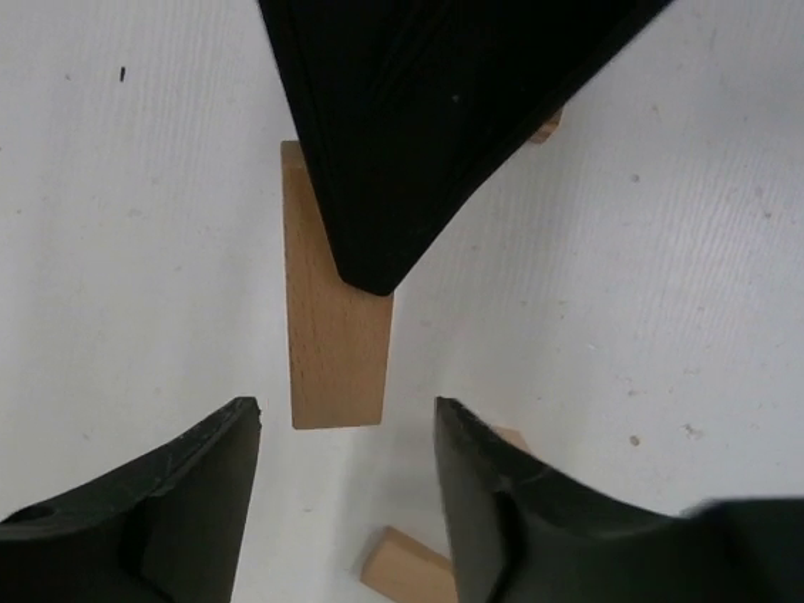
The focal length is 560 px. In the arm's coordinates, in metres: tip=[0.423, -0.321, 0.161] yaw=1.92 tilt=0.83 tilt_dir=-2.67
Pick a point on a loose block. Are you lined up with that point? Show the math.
Loose block: pixel (410, 576)
Where the gripper would land, going straight down: (342, 409)
Offset right in the image ≈ 0.011 m
Offset up in the image ≈ -0.111 m
Image right, in the arm's axes = (cos(yaw), sin(yaw)) = (cos(1.92), sin(1.92)) = (-0.342, 0.940)
Image up, in the arm's axes = (-sin(yaw), cos(yaw)) = (-0.940, -0.342)
Move = offset right × image right + offset up × image up = 0.011 × (-0.342, 0.940) + (-0.111) × (-0.940, -0.342) = (0.101, 0.048) m
New position = tip + move = (0.423, -0.321) + (0.101, 0.048) = (0.524, -0.273) m
Distance to move = √(0.101² + 0.048²) = 0.112 m
Lined up (within 0.02 m)? 0.112 ≥ 0.02, so no
